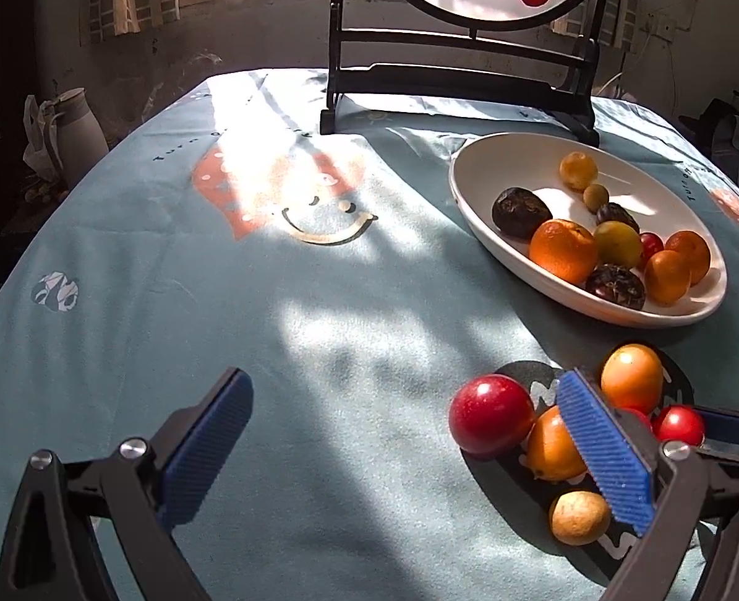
Find which of the light blue printed tablecloth at [311, 302] and point [485, 156] lies farther from the camera.
Point [485, 156]
Camera distance of point [609, 92]? Give it in cm.
88.7 cm
For this image, is point [232, 401] less than 21 cm away from the camera?
Yep
Guess how far point [485, 514] is from the lens. Give it in cm.
14.6 cm
I want the one farther from the camera, point [221, 40] or point [102, 336].
Point [221, 40]
Please report the distance between the lens and point [480, 300]. Give it in cm.
23.0 cm
